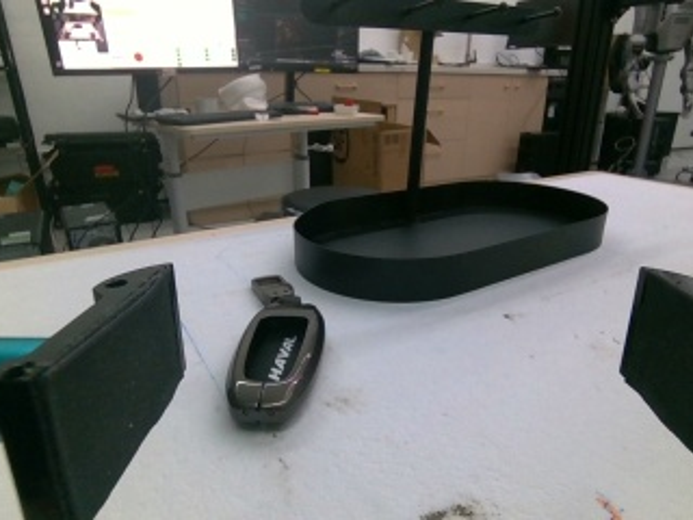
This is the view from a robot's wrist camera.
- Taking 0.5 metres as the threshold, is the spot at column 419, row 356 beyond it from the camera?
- no
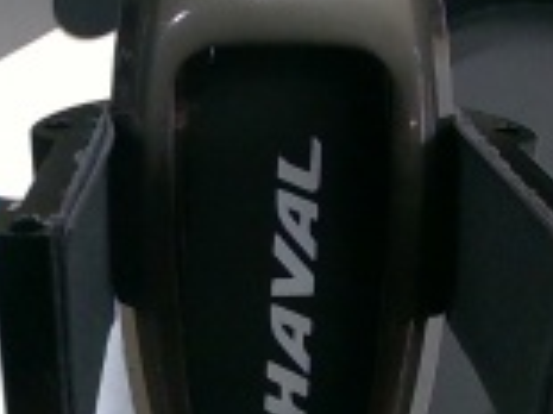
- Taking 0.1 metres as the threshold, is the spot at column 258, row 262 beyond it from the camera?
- no
